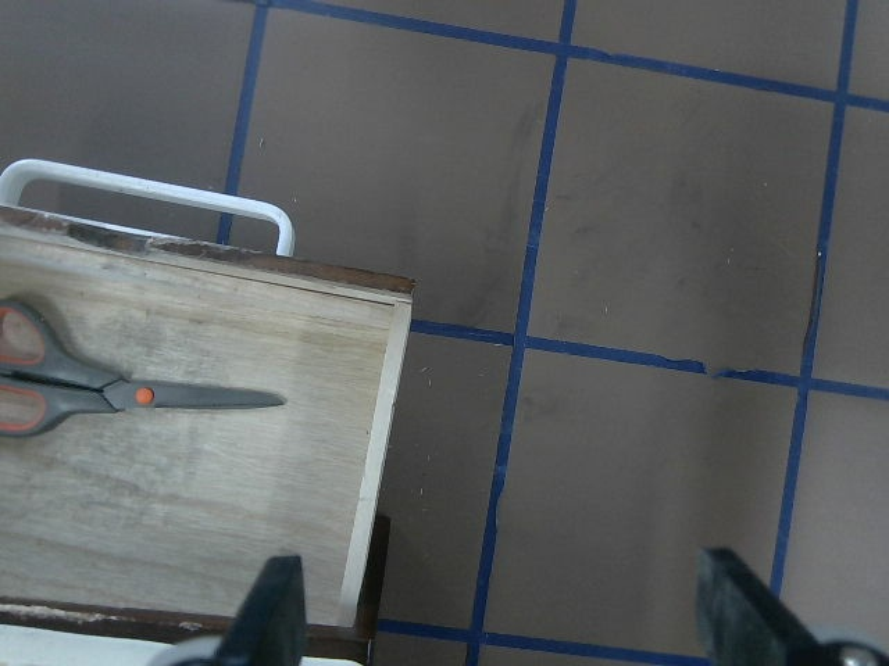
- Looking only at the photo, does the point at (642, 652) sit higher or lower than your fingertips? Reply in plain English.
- The point at (642, 652) is lower in the photo.
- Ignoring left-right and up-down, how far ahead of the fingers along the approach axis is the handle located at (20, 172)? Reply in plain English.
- About 21cm.
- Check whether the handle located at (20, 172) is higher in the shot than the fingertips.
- Yes.
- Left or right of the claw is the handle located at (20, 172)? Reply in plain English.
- It's left for the handle located at (20, 172).
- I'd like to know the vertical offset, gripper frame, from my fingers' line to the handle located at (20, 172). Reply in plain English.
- A correction of 13cm up.
